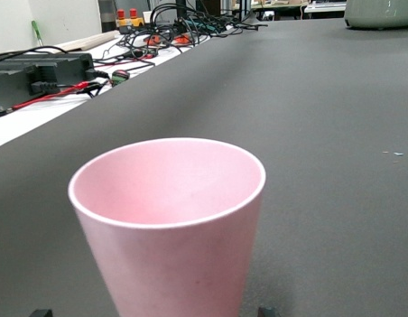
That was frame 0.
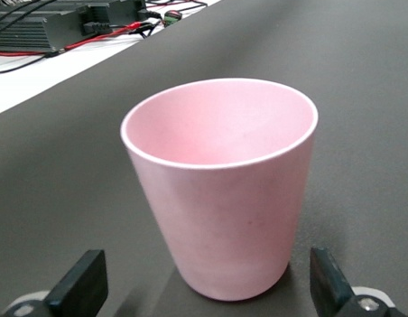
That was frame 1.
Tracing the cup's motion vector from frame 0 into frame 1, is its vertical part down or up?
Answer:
up
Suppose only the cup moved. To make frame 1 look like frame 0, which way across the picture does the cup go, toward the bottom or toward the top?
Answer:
toward the bottom
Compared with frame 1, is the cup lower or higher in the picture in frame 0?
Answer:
lower
